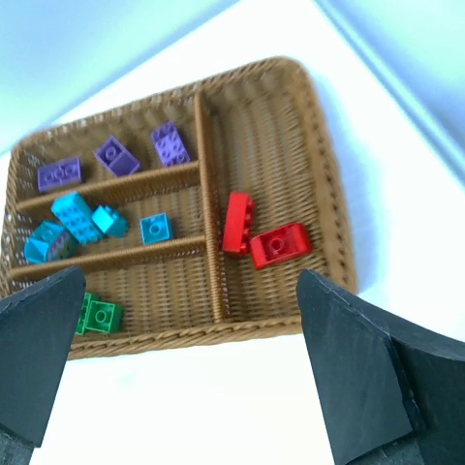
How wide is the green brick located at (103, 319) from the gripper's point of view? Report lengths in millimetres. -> 40 millimetres
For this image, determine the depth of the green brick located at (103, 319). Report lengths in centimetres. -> 44 centimetres
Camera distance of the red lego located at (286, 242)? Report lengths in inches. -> 15 inches
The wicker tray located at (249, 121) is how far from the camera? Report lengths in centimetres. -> 46 centimetres
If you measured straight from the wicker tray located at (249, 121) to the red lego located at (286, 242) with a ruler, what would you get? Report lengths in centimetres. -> 17 centimetres
